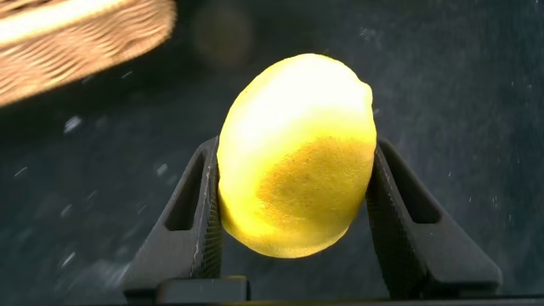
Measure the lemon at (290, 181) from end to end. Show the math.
Real size ≈ 6.6 cm
Endpoints: (279, 256), (311, 54)
Apparent size = sqrt((311 - 279)^2 + (256 - 54)^2) = 205 px
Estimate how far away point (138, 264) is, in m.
0.065
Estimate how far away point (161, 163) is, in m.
0.172
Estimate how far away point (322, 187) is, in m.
0.081
